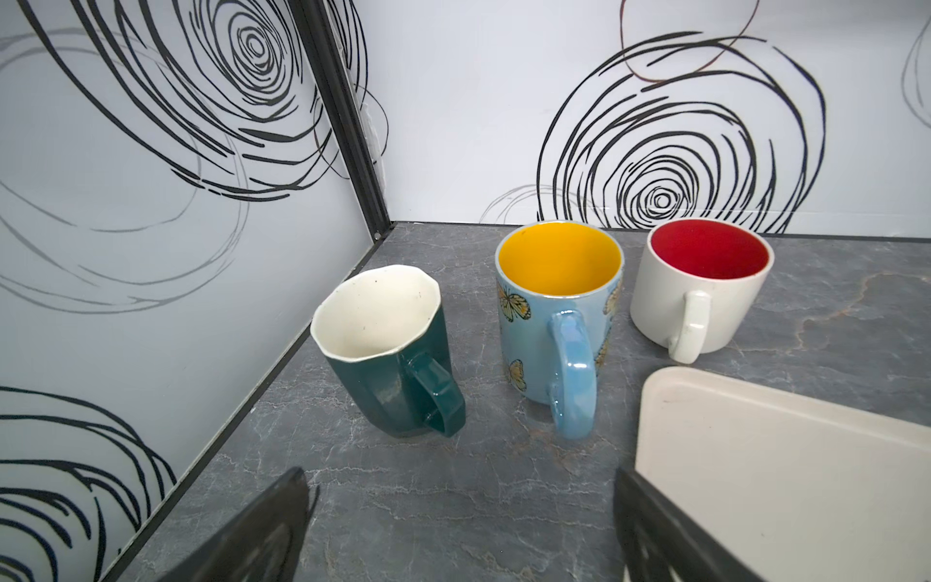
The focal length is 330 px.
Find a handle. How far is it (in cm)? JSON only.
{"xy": [573, 391], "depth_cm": 17.9}
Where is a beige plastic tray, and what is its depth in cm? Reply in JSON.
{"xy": [800, 477], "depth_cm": 20.6}
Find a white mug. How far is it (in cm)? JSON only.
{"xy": [706, 263], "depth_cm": 29.4}
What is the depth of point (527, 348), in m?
0.228
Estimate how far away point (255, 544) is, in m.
0.069
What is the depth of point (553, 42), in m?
0.380
